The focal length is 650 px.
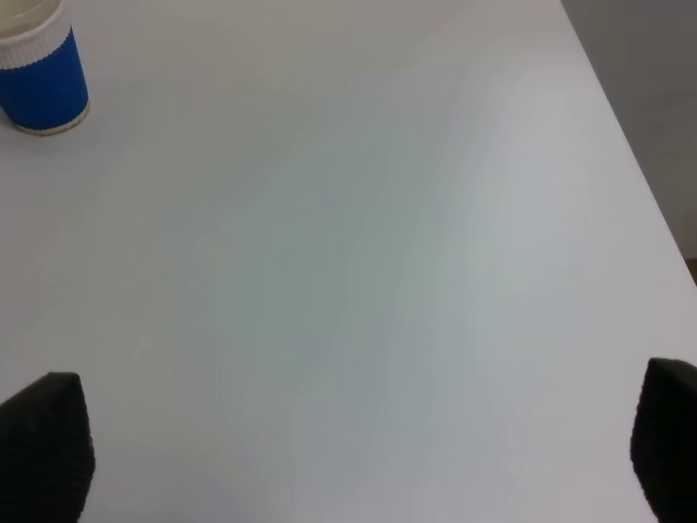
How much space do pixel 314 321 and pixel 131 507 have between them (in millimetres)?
136

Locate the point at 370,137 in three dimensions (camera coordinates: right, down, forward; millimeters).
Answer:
(18, -93, 478)

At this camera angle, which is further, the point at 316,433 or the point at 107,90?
the point at 107,90

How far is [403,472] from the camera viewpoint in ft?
1.104

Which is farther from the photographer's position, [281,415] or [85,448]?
[281,415]

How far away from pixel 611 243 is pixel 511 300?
0.083 m

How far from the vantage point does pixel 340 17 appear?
0.561 meters

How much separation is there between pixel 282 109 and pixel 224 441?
0.843 feet

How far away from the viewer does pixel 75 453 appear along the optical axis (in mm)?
112

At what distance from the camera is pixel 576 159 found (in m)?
0.470

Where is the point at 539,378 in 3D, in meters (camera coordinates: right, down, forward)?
(0.108, 0.063, 0.368)

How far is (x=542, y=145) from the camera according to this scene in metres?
0.477

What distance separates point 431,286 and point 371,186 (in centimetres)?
8.9

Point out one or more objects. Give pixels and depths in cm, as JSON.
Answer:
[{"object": "blue-banded cup", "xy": [38, 71], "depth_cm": 41.8}]

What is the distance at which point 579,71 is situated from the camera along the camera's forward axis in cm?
52.7

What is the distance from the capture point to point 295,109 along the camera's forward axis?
49.3 centimetres

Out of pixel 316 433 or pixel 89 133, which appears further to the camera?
pixel 89 133

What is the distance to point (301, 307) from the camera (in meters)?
0.393
